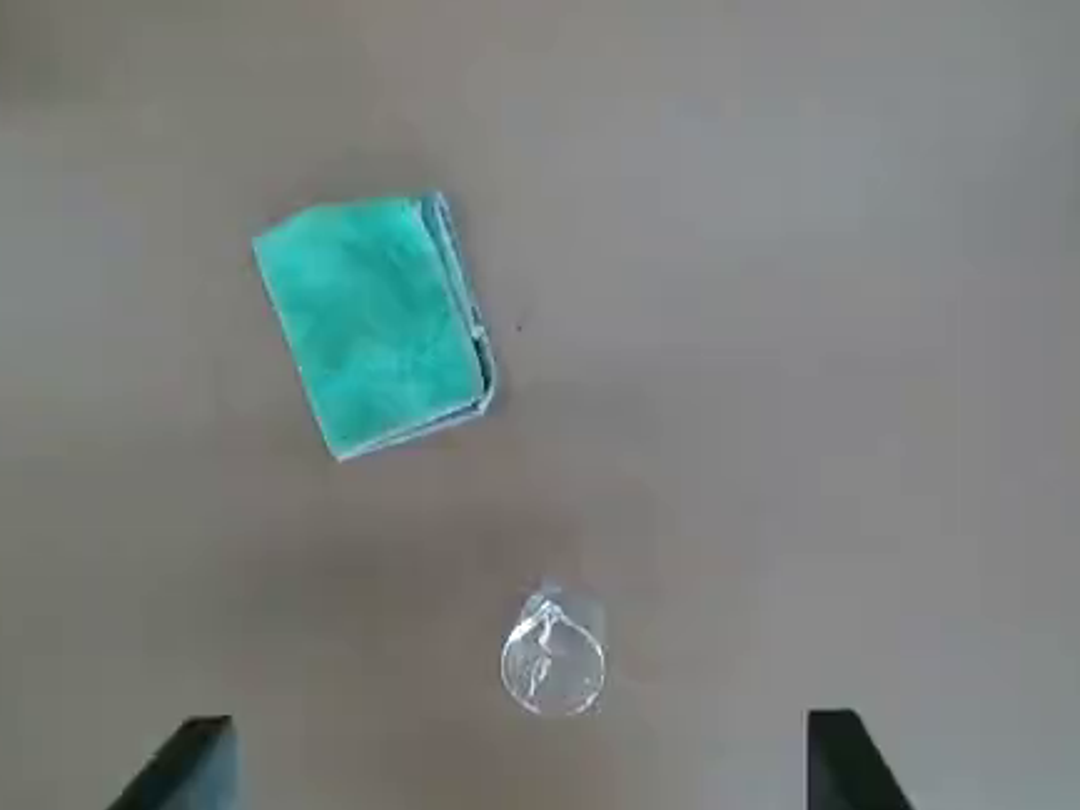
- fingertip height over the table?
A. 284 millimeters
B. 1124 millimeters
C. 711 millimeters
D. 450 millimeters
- D
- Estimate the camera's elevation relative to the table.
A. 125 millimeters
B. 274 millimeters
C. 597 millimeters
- C
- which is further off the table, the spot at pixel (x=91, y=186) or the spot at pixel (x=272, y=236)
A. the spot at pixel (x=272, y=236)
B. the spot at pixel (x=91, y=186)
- A
